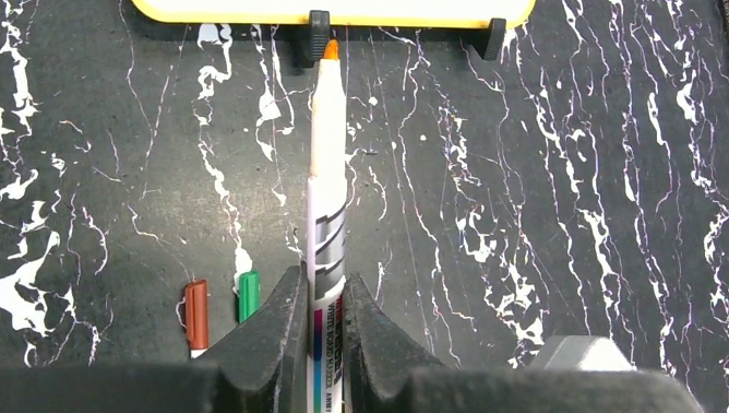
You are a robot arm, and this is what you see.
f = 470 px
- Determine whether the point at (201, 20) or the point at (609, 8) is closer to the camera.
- The point at (201, 20).
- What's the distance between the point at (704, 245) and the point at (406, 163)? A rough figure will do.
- ~35 centimetres.
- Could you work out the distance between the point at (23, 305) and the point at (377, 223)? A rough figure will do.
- ~23 centimetres.
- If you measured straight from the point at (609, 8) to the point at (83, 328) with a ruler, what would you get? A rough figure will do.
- ~52 centimetres.
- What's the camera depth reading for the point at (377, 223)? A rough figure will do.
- ~34 centimetres.
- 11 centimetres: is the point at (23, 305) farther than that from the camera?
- Yes.
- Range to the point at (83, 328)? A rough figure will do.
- ~26 centimetres.
